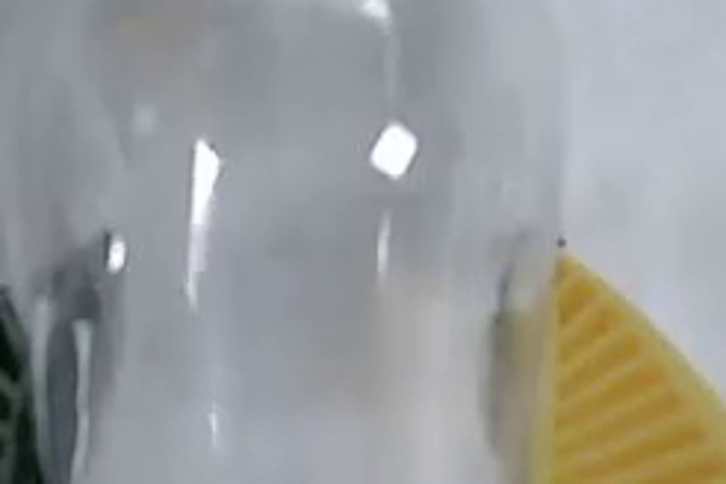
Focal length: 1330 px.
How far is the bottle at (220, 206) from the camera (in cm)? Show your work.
Real span ≈ 5.7 cm
Edge pixels: (1, 206), (556, 206)
Span in the image = 556 - 1 = 555 px
Distance = focal length * real span / span in the image = 1330 * 5.7 / 555 = 13.7 cm
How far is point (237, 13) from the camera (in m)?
0.14
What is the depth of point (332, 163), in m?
0.14
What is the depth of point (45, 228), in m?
0.14
